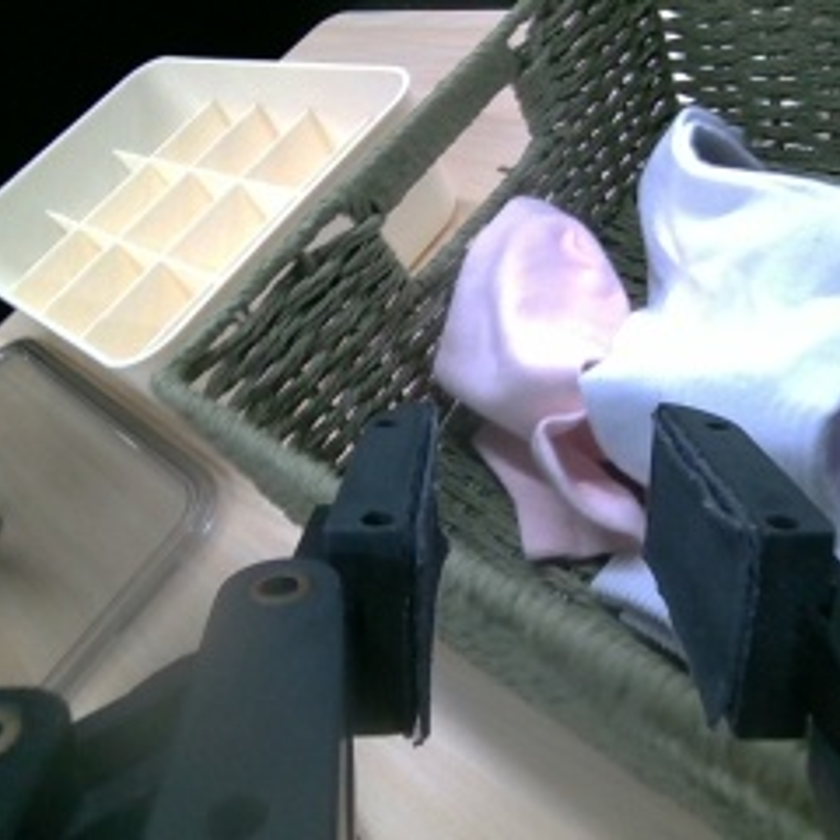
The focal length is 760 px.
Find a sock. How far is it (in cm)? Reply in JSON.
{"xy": [537, 306], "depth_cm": 25.3}
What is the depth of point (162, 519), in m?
0.360
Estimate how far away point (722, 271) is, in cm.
20.6
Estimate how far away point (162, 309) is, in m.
0.418
